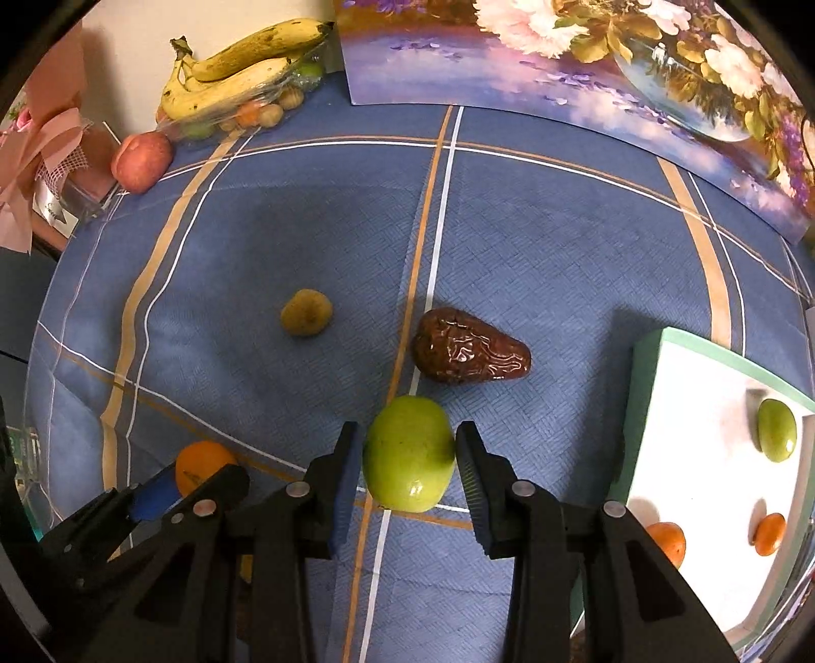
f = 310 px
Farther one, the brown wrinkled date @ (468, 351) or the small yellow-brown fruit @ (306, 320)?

small yellow-brown fruit

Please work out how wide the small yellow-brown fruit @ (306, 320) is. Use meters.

0.028

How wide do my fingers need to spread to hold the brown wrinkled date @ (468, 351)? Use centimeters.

2.9

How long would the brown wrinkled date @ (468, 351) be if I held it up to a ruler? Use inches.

2.1

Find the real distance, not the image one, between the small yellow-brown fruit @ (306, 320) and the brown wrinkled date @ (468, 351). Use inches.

3.2

